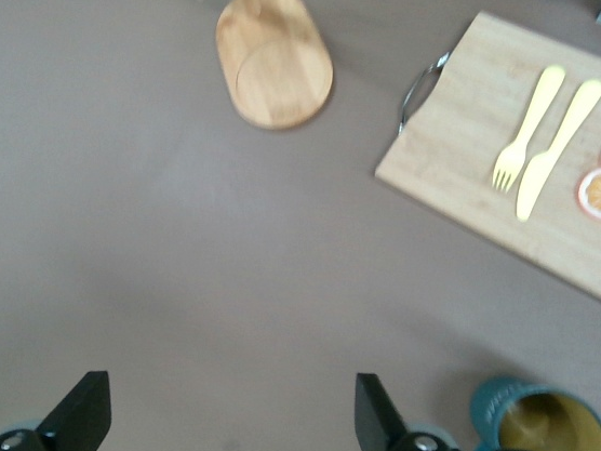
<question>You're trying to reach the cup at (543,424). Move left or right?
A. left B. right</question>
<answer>B. right</answer>
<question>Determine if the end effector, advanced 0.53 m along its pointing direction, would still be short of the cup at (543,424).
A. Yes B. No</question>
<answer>B. No</answer>
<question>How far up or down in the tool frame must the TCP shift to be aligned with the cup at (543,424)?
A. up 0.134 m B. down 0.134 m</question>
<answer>B. down 0.134 m</answer>
